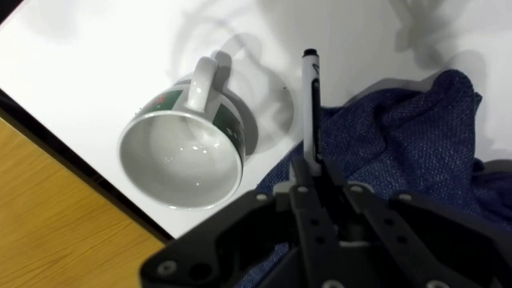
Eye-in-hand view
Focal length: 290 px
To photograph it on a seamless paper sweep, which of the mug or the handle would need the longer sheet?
The mug
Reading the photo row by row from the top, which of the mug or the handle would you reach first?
The handle
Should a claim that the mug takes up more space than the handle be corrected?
No
